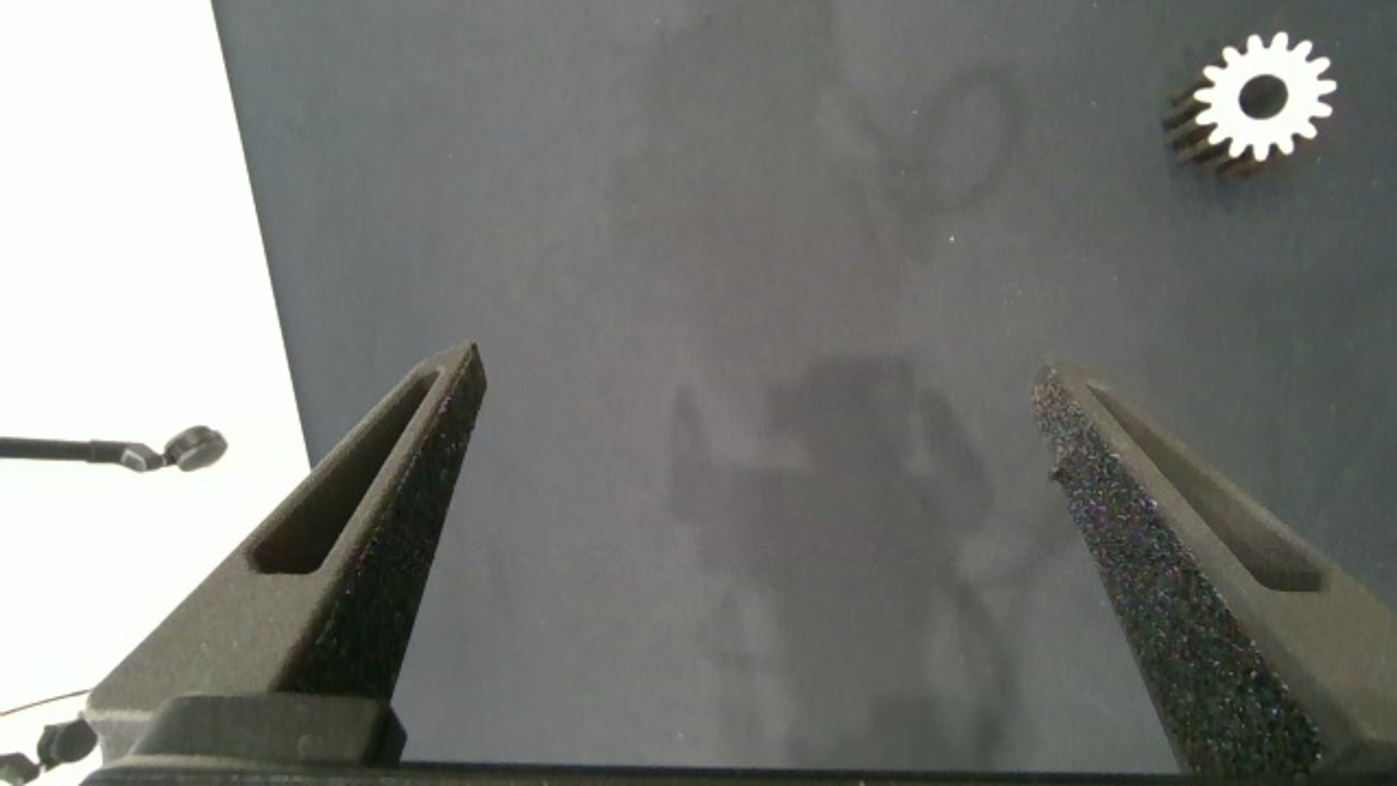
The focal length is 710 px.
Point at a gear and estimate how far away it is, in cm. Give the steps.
Location: (1254, 105)
Edges: (1224, 52), (1272, 147)
Size in the image = √((1272 − 1224)² + (147 − 52)²) = 106 px
Real size ≈ 3.7 cm
Distance = focal length × real size ÷ size in the image = 710 × 3.7 ÷ 106 = 24.8 cm
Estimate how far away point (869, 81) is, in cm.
29.0
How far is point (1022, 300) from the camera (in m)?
0.286
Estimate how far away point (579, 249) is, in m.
0.319
